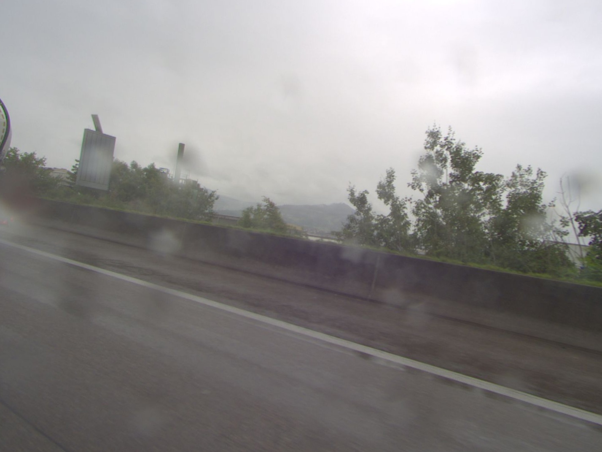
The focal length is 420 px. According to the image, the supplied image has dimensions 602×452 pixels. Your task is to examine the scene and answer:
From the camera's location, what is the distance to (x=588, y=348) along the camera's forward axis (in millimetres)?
7054

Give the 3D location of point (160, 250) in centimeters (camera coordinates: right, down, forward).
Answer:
(-458, 80, 1411)

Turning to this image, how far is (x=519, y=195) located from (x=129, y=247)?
14.4 metres

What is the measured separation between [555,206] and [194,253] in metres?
13.1

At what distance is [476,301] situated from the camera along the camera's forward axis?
8464 millimetres

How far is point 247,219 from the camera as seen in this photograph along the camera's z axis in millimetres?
23583

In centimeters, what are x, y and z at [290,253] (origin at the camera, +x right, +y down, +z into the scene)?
(-28, 72, 1134)

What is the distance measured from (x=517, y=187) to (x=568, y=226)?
4.18 meters

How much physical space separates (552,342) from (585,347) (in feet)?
1.73

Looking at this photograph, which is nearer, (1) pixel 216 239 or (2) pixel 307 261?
(2) pixel 307 261

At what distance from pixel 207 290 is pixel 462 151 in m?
10.9

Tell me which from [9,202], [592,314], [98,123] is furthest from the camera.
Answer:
[98,123]

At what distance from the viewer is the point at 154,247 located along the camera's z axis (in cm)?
1438

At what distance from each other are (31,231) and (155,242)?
15.1 feet

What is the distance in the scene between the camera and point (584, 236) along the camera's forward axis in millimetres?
16197

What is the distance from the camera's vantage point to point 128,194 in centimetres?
3082

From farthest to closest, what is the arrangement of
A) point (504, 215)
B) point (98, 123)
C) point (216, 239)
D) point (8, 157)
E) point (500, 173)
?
point (98, 123) > point (500, 173) > point (504, 215) > point (216, 239) > point (8, 157)

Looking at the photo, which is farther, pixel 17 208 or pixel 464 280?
pixel 17 208

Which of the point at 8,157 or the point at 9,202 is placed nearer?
the point at 8,157

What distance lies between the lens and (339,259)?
1050 cm

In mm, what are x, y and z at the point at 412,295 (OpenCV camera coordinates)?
(2540, 1503, 9232)

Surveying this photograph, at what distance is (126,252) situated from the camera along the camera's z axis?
1298 cm

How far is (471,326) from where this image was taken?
829 centimetres
